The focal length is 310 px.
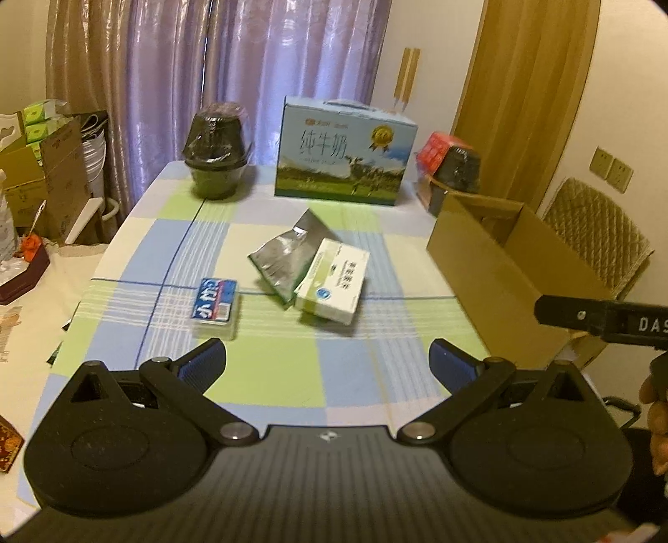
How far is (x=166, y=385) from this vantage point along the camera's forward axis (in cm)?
7.6

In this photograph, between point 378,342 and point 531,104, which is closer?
point 378,342

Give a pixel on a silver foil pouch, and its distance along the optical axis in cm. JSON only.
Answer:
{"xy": [284, 255], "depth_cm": 42.8}

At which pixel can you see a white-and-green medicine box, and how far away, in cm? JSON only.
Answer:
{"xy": [334, 284], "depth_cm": 39.2}

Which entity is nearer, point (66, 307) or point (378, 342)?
point (378, 342)

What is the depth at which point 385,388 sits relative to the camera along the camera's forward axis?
1.126 feet

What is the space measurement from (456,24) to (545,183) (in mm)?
642

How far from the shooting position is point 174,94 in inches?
47.22

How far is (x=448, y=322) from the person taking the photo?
1.466ft

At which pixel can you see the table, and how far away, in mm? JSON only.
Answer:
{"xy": [125, 234], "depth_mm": 467}

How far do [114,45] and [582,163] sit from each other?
2.02 m

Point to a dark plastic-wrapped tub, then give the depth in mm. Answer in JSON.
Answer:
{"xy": [216, 157], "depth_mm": 522}

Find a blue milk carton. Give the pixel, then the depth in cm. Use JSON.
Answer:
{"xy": [345, 155], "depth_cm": 60.4}

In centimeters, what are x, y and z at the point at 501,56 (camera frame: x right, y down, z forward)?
(47.7, -58.0, 62.1)

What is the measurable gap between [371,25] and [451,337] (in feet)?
4.72

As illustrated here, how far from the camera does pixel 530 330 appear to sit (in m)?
0.33

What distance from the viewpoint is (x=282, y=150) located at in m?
0.58

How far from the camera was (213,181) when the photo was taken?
0.56 meters

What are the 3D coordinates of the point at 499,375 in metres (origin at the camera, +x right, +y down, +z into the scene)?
(0.051, 0.033, 0.080)

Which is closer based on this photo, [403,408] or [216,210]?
[403,408]

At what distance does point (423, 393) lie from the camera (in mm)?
343

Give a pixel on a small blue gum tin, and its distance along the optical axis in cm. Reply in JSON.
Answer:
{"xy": [215, 300], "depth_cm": 36.7}

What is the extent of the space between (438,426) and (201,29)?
5.181 feet
